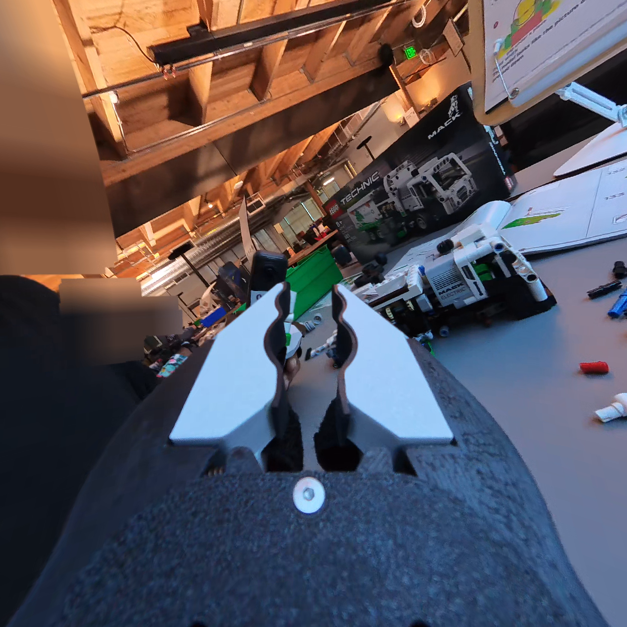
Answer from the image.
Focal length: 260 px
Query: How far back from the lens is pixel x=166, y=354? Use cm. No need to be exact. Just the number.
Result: 106
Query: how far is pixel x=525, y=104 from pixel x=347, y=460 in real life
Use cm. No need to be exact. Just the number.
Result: 48
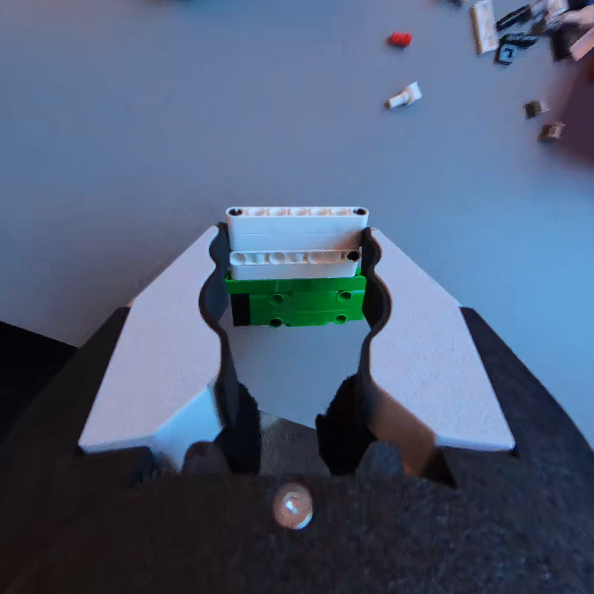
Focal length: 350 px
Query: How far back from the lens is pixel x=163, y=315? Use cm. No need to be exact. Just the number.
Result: 9
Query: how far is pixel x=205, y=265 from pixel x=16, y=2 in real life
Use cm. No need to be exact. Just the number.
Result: 19
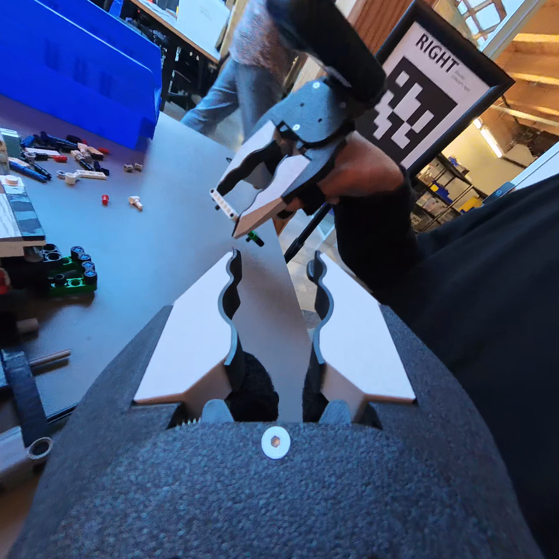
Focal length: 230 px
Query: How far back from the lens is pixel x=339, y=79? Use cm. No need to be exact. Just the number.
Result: 19
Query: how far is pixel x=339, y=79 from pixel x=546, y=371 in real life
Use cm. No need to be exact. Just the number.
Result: 29
